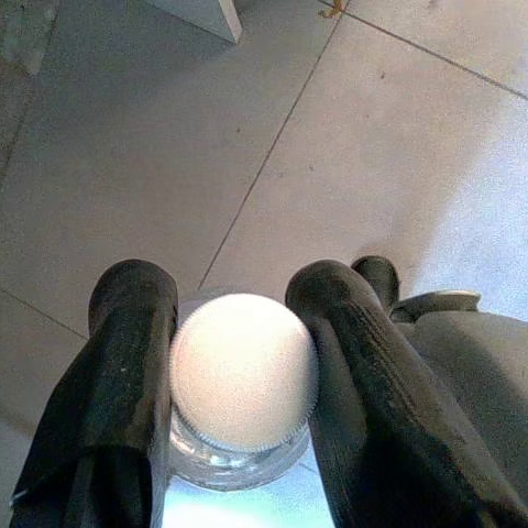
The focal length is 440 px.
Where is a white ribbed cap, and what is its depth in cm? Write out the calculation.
Location: (242, 351)
Edges: (244, 294), (244, 451)
Size in the image = 451 − 294 = 157 px
Actual size ≈ 2.8 cm
Depth = focal length × actual size / size in the image = 440 × 2.8 / 157 = 7.8 cm
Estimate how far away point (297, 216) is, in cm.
62.9
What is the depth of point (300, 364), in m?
0.08
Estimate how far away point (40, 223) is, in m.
0.72
